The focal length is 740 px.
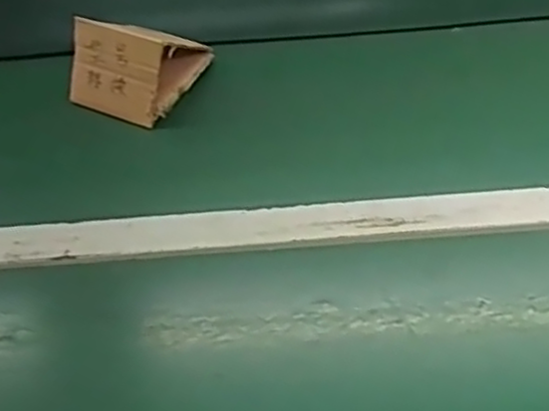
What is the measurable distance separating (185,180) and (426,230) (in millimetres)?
311

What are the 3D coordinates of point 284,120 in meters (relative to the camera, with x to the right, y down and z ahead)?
(0.011, -0.092, 0.806)

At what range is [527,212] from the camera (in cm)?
57.2

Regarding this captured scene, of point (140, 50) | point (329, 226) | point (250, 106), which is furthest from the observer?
point (250, 106)

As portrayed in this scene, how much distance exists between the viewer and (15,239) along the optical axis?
0.595 m

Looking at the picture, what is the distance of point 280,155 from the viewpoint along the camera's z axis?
2.716 ft

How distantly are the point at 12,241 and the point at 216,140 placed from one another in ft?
0.835

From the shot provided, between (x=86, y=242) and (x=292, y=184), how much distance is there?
0.307 m

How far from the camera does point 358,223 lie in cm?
58.2

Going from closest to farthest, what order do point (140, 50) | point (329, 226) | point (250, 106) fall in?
point (329, 226) < point (140, 50) < point (250, 106)

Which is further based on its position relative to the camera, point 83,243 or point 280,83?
point 280,83

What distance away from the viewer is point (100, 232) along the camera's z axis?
0.601 metres

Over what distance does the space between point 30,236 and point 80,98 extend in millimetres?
184

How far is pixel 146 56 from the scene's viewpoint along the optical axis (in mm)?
705

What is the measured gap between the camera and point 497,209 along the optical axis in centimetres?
57.8

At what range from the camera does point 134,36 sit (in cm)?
69.7

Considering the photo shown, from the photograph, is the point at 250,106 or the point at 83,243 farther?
the point at 250,106

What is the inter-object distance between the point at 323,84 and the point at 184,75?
5.90 inches

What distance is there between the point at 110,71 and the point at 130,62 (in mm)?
39

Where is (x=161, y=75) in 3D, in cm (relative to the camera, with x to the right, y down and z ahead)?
(-10.4, -12.2, 69.9)

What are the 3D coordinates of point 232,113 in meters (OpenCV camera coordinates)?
(-0.043, -0.096, 0.774)

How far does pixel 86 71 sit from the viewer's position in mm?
721

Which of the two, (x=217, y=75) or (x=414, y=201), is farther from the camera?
(x=217, y=75)
